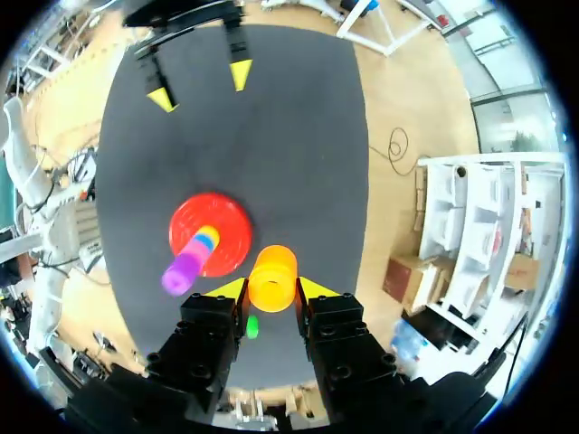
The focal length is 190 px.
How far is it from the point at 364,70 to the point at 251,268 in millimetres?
1530

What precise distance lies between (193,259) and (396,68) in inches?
75.86

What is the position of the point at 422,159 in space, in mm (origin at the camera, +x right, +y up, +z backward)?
(1162, 419, -1191)

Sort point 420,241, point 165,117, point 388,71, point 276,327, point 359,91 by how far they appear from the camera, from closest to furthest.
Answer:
point 165,117 < point 359,91 < point 276,327 < point 388,71 < point 420,241

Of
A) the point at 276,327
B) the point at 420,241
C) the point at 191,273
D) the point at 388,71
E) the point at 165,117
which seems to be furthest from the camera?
the point at 420,241

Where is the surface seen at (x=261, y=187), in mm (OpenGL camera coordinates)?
(-35, 47, -375)

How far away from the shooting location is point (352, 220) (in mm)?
410

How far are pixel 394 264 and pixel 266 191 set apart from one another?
4.301 ft

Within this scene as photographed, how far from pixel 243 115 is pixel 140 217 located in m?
0.317

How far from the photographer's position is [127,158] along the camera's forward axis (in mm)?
324

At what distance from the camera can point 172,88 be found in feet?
1.035

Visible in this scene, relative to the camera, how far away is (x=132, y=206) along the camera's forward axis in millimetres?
342

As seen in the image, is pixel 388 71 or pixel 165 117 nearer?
pixel 165 117

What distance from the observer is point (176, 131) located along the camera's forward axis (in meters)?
0.335

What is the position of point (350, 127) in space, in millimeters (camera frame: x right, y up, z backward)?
(160, 188, -378)

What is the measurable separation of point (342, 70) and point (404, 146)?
1161 millimetres

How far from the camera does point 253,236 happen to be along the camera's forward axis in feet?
1.274

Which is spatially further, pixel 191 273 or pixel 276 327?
pixel 276 327

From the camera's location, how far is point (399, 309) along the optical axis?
1435 millimetres

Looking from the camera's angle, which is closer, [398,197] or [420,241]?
[398,197]

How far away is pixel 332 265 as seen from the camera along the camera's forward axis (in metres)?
0.421

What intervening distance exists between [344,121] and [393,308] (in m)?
1.819

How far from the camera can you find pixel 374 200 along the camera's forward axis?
1.200 meters
